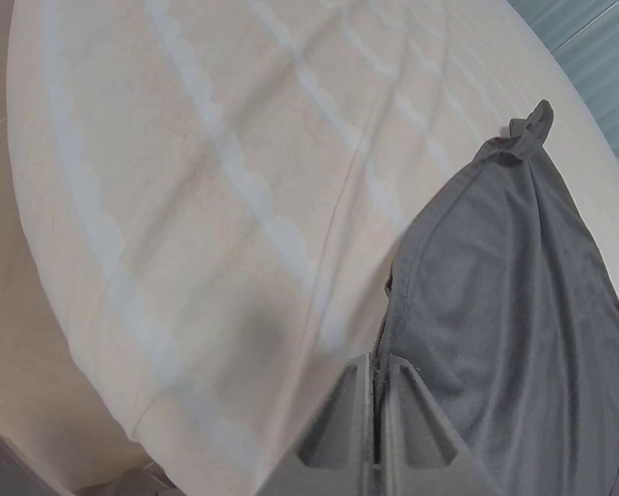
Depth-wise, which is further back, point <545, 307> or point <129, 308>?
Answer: That's point <545, 307>.
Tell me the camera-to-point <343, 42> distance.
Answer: It's about 18.6 cm away.
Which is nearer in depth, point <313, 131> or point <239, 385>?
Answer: Point <239, 385> is closer to the camera.
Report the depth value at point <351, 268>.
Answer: Looks like 14.3 cm.
